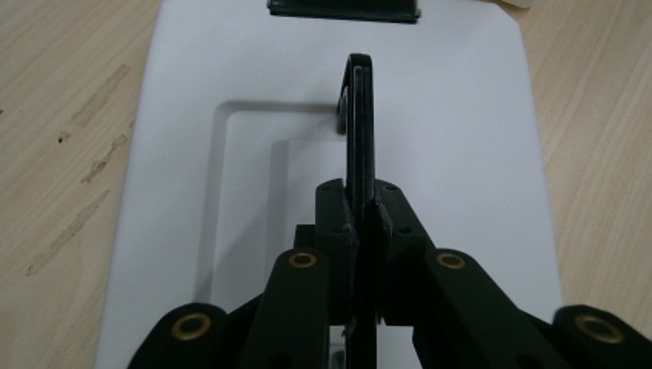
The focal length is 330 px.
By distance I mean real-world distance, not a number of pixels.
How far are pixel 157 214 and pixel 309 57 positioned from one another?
90mm

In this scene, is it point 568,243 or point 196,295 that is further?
point 568,243

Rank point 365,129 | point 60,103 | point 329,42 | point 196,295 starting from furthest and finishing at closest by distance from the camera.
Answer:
point 60,103, point 329,42, point 196,295, point 365,129

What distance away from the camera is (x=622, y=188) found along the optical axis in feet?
0.565

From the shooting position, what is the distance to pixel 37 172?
15.9 cm

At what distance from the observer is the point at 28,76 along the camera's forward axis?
17.0 centimetres

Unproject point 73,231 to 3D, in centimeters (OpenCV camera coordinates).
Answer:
(-11.8, 2.2, 15.4)

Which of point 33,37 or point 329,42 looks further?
point 33,37

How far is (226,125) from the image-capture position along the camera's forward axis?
14.5 centimetres

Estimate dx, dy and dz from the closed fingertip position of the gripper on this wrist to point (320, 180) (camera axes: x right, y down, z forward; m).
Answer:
(-0.012, -0.009, 0.016)

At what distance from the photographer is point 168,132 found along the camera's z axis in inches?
5.50

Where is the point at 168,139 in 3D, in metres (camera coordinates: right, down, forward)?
(-0.066, -0.019, 0.139)

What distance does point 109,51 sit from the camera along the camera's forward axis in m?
0.175

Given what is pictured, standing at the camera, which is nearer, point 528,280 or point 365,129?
point 365,129

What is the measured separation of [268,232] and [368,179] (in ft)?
0.170

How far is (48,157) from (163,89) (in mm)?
73

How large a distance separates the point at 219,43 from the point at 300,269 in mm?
121

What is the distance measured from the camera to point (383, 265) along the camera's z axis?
78mm

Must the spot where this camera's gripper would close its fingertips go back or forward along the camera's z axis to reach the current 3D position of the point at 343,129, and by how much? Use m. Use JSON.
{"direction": "forward", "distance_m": 0.020}

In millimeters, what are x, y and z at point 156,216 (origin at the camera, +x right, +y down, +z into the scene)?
(-68, 12, 133)

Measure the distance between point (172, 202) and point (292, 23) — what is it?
94mm

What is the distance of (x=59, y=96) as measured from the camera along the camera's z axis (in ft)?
0.552

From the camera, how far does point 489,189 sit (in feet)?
0.470

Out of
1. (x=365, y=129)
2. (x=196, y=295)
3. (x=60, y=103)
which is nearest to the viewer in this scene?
(x=365, y=129)

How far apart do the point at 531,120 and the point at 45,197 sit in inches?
8.99

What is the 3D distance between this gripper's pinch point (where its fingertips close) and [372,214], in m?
0.021

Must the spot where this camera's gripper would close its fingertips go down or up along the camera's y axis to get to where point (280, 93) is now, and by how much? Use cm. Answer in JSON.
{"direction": "up", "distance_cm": 4.7}
